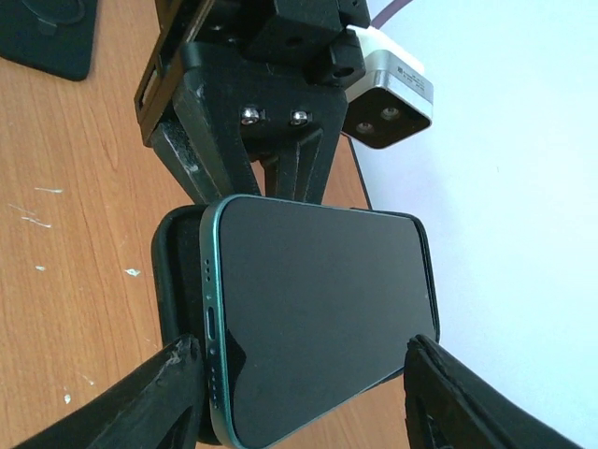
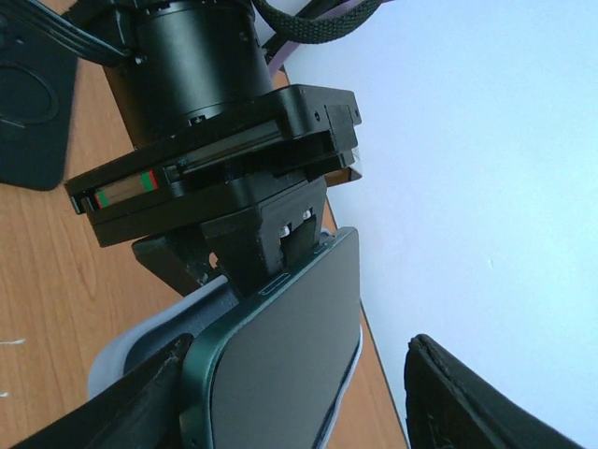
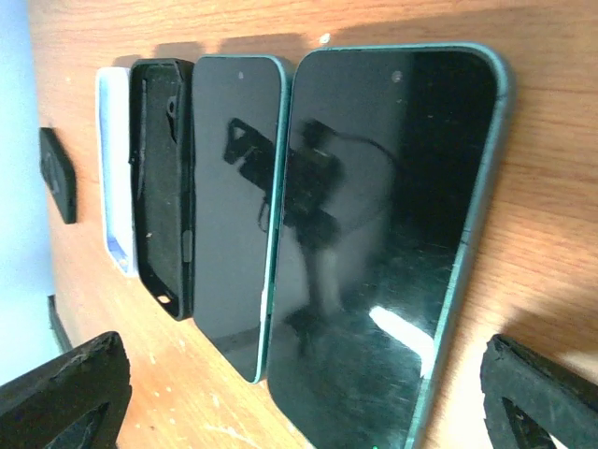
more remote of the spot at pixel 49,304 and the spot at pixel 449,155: The spot at pixel 49,304
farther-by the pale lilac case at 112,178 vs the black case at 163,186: 7.7 cm
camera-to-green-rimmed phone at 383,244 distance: 10.5 cm
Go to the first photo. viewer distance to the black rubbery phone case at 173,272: 11.3 cm
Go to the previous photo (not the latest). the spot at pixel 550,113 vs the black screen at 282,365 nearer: The black screen at 282,365
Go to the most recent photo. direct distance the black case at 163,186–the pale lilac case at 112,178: 10.6 cm
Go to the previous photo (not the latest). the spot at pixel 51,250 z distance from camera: 27.4 cm
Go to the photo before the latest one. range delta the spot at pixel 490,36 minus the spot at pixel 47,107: 17.2 cm
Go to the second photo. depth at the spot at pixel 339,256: 16.5 cm
